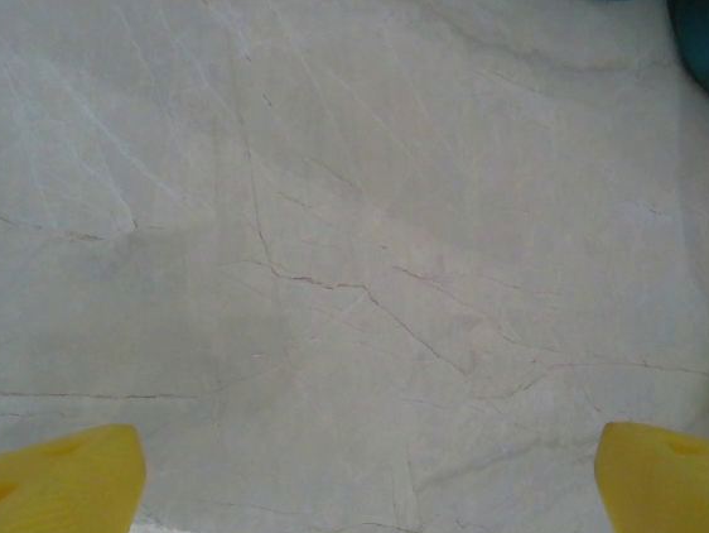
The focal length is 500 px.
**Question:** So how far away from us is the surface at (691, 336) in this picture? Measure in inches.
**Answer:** The depth is 10.5 inches.

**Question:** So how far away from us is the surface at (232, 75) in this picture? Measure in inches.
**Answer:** The depth is 6.7 inches.

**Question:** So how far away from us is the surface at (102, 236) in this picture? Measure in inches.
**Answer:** The depth is 6.1 inches.

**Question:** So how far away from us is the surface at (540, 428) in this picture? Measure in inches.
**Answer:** The depth is 8.8 inches.

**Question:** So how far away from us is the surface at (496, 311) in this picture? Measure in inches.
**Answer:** The depth is 8.5 inches.

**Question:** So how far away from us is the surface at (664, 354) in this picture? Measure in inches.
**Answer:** The depth is 10.2 inches.

